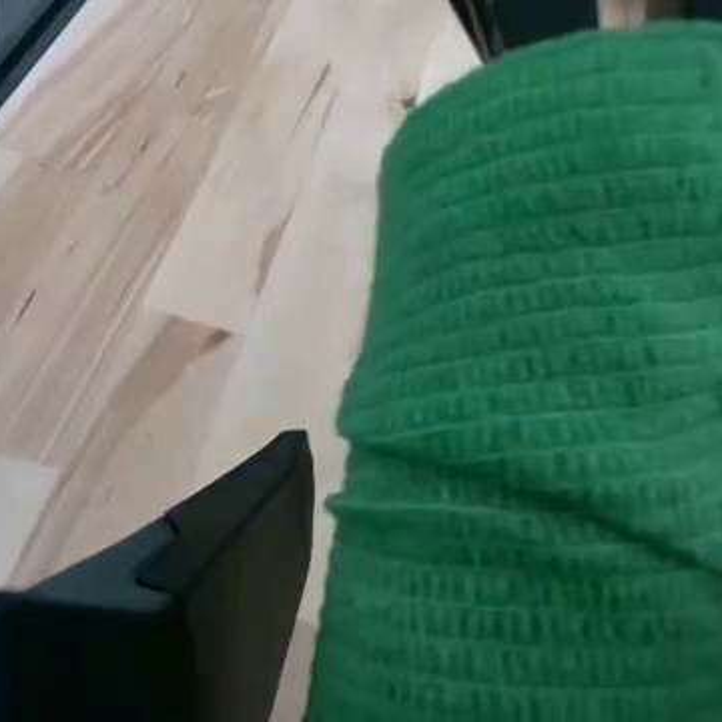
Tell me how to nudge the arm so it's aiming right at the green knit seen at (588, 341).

Translate 0.8 cm to the right and 3.5 cm up.

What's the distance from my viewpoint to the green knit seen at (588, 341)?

6.4 cm, roughly.

